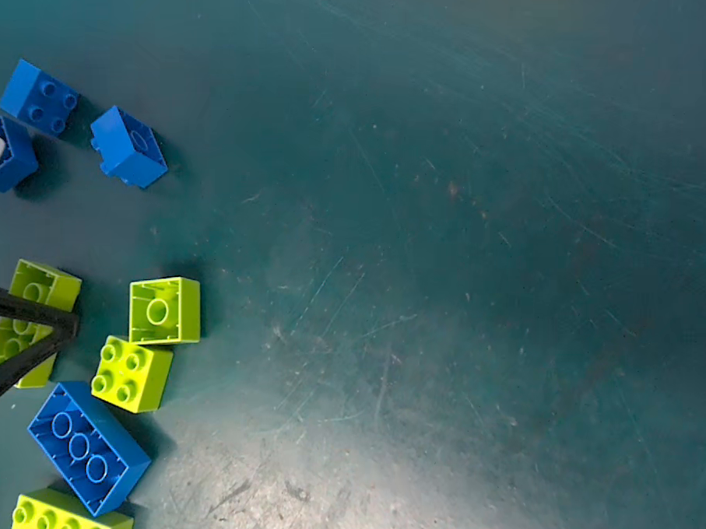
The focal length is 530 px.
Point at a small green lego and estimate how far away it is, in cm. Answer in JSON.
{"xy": [128, 381], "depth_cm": 28.1}
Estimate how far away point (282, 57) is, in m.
0.30
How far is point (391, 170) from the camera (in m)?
0.28
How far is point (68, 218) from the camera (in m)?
0.33
